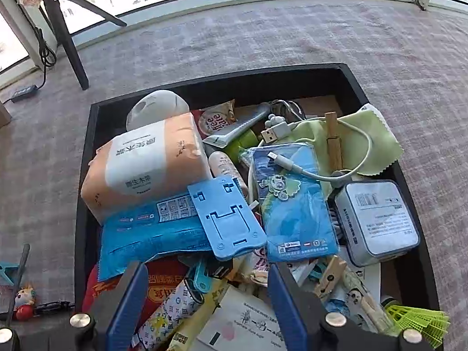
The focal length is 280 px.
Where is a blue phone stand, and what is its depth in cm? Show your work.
Position in the image: (227, 217)
Edges: (202, 226), (248, 207)
Size in the image = sqrt((248 - 202)**2 + (226 - 207)**2) = 50 px
True size ~ 3.5 cm
Depth = focal length * true size / size in the image = 280 * 3.5 / 50 = 19.6 cm
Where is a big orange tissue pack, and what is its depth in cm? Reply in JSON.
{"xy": [145, 164], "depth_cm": 21.3}
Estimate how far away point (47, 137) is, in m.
0.362
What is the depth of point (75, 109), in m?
0.376
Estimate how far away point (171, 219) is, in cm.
21.4
